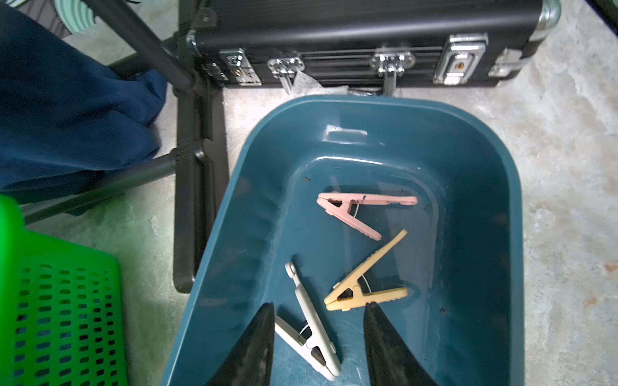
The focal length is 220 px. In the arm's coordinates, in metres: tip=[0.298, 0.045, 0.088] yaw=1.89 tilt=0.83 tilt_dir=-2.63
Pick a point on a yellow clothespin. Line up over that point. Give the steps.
Yellow clothespin: at (353, 279)
Where the gripper would land: (335, 297)
Gap right in the image ≈ 0.014 m
Gap up in the image ≈ 0.012 m
Image right, in the arm's axes = (cos(yaw), sin(yaw)) = (cos(1.89), sin(1.89)) = (-0.314, 0.949)
Image up, in the arm's axes = (-sin(yaw), cos(yaw)) = (-0.949, -0.314)
Move = gap right × image right + gap up × image up = 0.014 × (-0.314, 0.949) + 0.012 × (-0.949, -0.314) = (-0.016, 0.010) m
Goal = tip + move = (0.298, 0.045) + (-0.016, 0.010) = (0.282, 0.055) m
Distance to move = √((-0.016)² + 0.010²) = 0.019 m
Lined up before the move (within 0.02 m)? 0.019 < 0.02, so yes
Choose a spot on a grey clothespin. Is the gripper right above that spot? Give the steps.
Grey clothespin: at (311, 324)
Where the gripper would land: (335, 297)
Gap right in the image ≈ -0.018 m
Gap up in the image ≈ -0.017 m
Image right, in the arm's axes = (cos(yaw), sin(yaw)) = (cos(1.89), sin(1.89)) = (-0.314, 0.949)
Image up, in the arm's axes = (-sin(yaw), cos(yaw)) = (-0.949, -0.314)
Move = gap right × image right + gap up × image up = -0.018 × (-0.314, 0.949) + (-0.017) × (-0.949, -0.314) = (0.022, -0.012) m
Goal = tip + move = (0.298, 0.045) + (0.022, -0.012) = (0.320, 0.033) m
Distance to move = √(0.022² + (-0.012)²) = 0.025 m
Lined up (within 0.02 m)? 0.025 ≥ 0.02, so no
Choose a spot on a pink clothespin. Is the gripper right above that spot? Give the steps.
Pink clothespin: at (378, 199)
Where the gripper would land: (335, 297)
Gap right in the image ≈ 0.037 m
Gap up in the image ≈ 0.070 m
Image right, in the arm's axes = (cos(yaw), sin(yaw)) = (cos(1.89), sin(1.89)) = (-0.314, 0.949)
Image up, in the arm's axes = (-sin(yaw), cos(yaw)) = (-0.949, -0.314)
Move = gap right × image right + gap up × image up = 0.037 × (-0.314, 0.949) + 0.070 × (-0.949, -0.314) = (-0.078, 0.013) m
Goal = tip + move = (0.298, 0.045) + (-0.078, 0.013) = (0.220, 0.058) m
Distance to move = √((-0.078)² + 0.013²) = 0.079 m
Lined up (within 0.02 m)? 0.079 ≥ 0.02, so no
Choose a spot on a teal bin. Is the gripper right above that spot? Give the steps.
Teal bin: at (484, 167)
Where the gripper would land: (335, 297)
Gap right in the image ≈ 0.098 m
Gap up in the image ≈ 0.074 m
Image right, in the arm's axes = (cos(yaw), sin(yaw)) = (cos(1.89), sin(1.89)) = (-0.314, 0.949)
Image up, in the arm's axes = (-sin(yaw), cos(yaw)) = (-0.949, -0.314)
Move = gap right × image right + gap up × image up = 0.098 × (-0.314, 0.949) + 0.074 × (-0.949, -0.314) = (-0.101, 0.070) m
Goal = tip + move = (0.298, 0.045) + (-0.101, 0.070) = (0.197, 0.115) m
Distance to move = √((-0.101)² + 0.070²) = 0.123 m
Lined up (within 0.02 m)? 0.123 ≥ 0.02, so no
